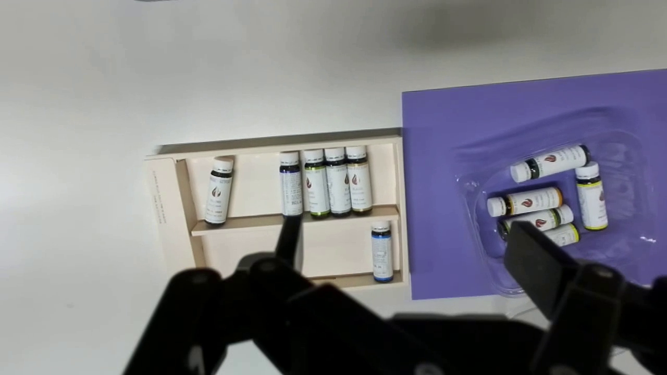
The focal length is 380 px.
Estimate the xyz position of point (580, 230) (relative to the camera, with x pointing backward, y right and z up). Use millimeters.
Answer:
(-455, 292, -49)

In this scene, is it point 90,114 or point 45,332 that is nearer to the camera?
point 90,114

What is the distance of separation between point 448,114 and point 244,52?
235 millimetres

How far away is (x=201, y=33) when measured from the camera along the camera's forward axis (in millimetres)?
409

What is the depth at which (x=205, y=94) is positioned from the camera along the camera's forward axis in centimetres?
42.5

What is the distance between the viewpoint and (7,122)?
0.434 metres

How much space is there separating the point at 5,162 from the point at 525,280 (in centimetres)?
55.1

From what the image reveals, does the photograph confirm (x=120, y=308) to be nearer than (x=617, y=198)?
No

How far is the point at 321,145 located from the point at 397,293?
8.64 inches

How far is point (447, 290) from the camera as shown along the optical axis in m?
0.487

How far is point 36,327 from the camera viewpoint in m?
0.505

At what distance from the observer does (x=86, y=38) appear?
0.410m

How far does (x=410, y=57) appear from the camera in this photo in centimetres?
41.4

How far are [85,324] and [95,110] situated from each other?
283mm

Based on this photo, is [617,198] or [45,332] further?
[45,332]

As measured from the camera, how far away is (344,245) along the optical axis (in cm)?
47.4

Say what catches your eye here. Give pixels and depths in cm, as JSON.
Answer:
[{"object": "purple mat", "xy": [443, 260], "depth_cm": 47.5}, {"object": "table", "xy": [94, 119], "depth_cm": 43.3}, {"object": "bowl", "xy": [631, 208], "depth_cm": 45.4}, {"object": "box", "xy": [230, 245], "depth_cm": 47.6}]

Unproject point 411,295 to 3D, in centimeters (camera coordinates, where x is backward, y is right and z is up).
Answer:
(-49.0, 9.8, -13.6)
